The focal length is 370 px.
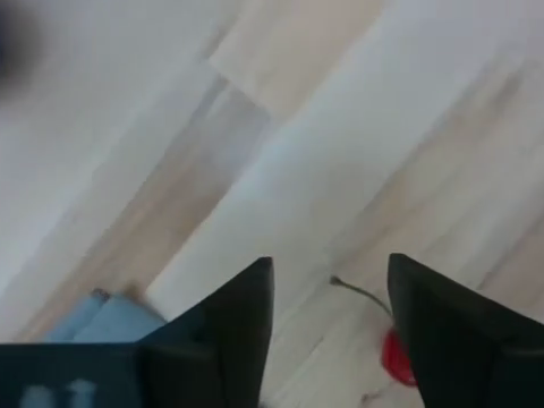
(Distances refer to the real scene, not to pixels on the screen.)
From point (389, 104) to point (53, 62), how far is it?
0.13 metres

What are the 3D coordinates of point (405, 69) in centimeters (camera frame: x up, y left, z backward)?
(5.0, -5.0, -13.3)

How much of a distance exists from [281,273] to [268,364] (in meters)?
0.04

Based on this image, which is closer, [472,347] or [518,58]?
[472,347]

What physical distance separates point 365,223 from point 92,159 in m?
0.11

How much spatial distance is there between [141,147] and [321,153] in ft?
0.23

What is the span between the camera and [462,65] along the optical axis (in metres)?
0.13

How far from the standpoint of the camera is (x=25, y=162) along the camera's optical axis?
0.15 m

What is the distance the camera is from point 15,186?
150mm

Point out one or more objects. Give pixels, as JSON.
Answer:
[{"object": "small dark-red stemmed cherry", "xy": [398, 354]}]

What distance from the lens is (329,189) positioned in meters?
0.14

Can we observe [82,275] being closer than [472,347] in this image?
No

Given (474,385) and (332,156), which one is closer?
(474,385)

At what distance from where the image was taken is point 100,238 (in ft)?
0.49

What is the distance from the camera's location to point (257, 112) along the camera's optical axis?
13.9 centimetres

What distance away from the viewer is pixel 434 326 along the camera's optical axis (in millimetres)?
74

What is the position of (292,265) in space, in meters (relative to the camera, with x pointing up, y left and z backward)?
(-0.024, -0.008, -0.143)

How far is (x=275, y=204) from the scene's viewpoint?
5.58 inches
